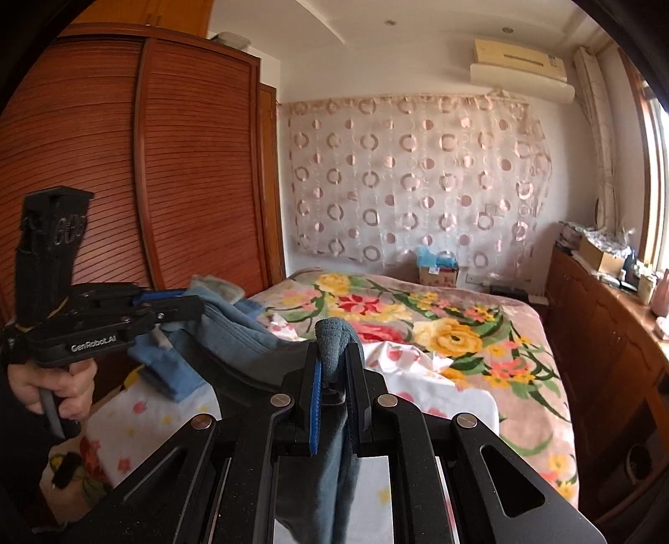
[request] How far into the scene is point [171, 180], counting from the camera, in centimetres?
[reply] around 79.7 centimetres
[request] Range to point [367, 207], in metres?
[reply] around 1.975 metres
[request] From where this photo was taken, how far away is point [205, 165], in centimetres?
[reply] around 92.6 centimetres
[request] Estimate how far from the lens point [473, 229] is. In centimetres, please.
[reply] around 169.8 centimetres
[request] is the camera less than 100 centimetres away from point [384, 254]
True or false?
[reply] false
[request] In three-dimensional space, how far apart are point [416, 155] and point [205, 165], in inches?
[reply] around 56.6 inches
